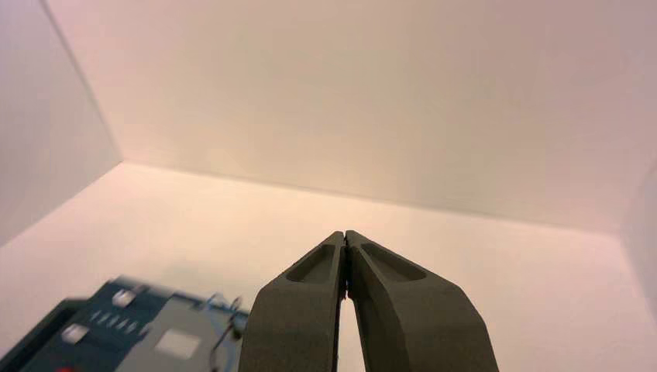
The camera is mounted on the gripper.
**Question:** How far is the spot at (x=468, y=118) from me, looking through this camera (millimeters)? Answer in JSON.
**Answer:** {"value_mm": 526}

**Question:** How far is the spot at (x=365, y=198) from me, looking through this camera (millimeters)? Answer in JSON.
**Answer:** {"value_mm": 688}

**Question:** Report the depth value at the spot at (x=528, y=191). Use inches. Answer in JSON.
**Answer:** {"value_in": 22.4}

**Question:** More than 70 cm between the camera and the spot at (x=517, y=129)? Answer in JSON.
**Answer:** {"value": false}

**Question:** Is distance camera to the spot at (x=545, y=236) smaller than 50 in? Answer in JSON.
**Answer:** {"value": true}

